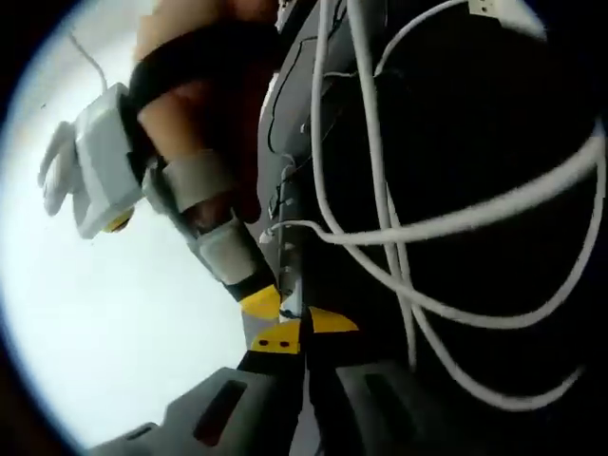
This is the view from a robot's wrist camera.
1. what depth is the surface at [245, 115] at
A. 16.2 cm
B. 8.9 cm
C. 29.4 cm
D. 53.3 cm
B. 8.9 cm
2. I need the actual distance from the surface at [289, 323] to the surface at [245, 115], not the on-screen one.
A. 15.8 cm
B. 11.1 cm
B. 11.1 cm
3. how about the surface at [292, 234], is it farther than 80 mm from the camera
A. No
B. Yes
B. Yes
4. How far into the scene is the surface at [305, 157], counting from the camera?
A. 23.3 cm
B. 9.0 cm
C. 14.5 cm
C. 14.5 cm
